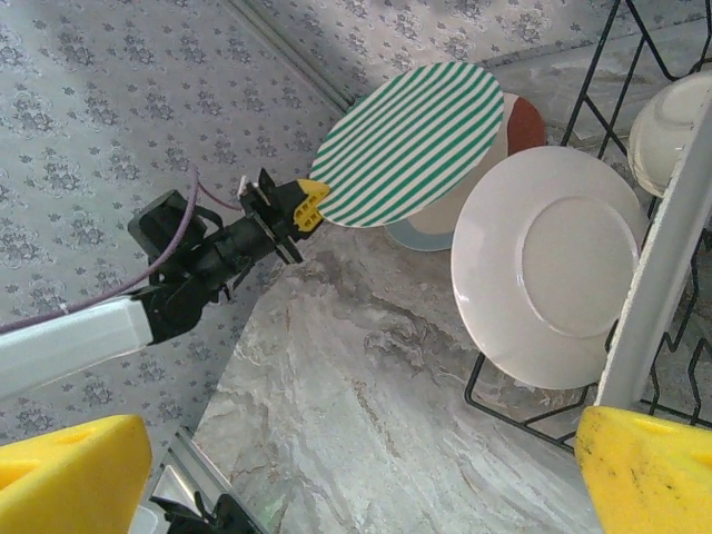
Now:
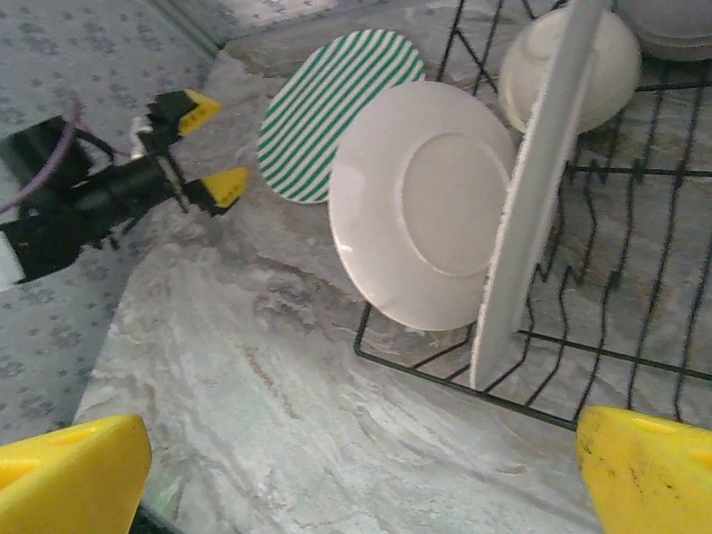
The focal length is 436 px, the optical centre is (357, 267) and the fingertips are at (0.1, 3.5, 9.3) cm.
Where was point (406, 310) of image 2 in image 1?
[518, 365]
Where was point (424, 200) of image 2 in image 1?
[544, 259]
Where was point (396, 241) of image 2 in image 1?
[513, 297]
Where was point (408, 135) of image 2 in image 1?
[532, 196]
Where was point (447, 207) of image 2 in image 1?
[568, 267]
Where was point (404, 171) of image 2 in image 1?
[526, 231]
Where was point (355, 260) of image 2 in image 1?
[471, 311]
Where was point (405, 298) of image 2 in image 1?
[518, 352]
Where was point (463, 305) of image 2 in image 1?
[578, 366]
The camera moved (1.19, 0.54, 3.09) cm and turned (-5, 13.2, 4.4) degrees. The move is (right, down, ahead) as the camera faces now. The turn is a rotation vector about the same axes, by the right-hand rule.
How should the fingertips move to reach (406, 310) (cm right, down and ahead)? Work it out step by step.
Same point in image 1: (518, 365)
Lens distortion: small
Corrected for the turn = (518, 365) rotated by (5, -13.2, -4.4) degrees = (415, 313)
Shift in x = 415 - 406 = 9 px, too small to triangulate
Depth: about 32.7 cm
Right of the camera = (x - centre x) * depth / focal length = (406 - 357) * 32.7 / 436 = 3.7 cm
Down from the camera = (y - centre y) * depth / focal length = (310 - 267) * 32.7 / 436 = 3.2 cm
From the fingertips = (right, down, depth) - fingertips = (3.7, 3.2, 32.7) - (0.1, 3.5, 9.3) = (3.6, -0.3, 23.4) cm
Is that point where the fingertips would close? no
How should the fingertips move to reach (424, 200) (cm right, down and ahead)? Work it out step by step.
Same point in image 1: (544, 259)
Lens distortion: small, but the point shifts too little to triangulate reliably
Depth: about 31.7 cm
Right of the camera = (x - centre x) * depth / focal length = (424 - 357) * 31.7 / 436 = 4.9 cm
Down from the camera = (y - centre y) * depth / focal length = (200 - 267) * 31.7 / 436 = -4.9 cm
From the fingertips = (right, down, depth) - fingertips = (4.9, -4.9, 31.7) - (0.1, 3.5, 9.3) = (4.8, -8.4, 22.4) cm
Is that point where the fingertips would close? no
